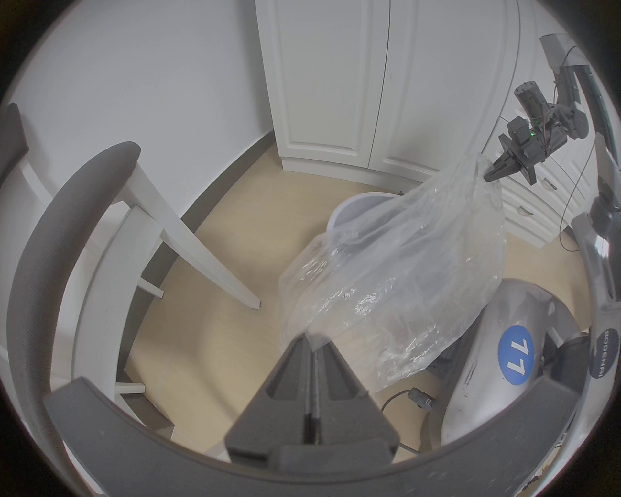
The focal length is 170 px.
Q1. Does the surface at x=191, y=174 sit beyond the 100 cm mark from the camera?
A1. No

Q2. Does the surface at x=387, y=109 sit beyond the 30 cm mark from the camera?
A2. Yes

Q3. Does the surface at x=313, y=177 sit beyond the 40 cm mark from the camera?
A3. Yes

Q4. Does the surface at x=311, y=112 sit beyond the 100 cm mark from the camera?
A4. No

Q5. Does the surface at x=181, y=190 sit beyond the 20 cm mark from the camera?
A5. Yes

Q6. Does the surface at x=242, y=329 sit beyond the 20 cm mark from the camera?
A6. Yes

